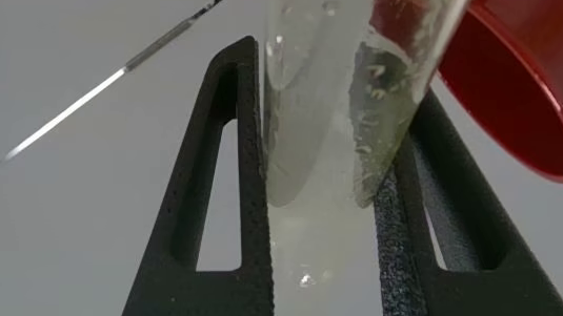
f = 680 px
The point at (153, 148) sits 40 cm from the camera.
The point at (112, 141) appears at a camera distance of 40 cm.
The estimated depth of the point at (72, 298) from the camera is 42 cm.
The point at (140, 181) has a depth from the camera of 41 cm.
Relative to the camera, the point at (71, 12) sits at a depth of 38 cm.
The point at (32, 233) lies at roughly 41 cm from the camera.
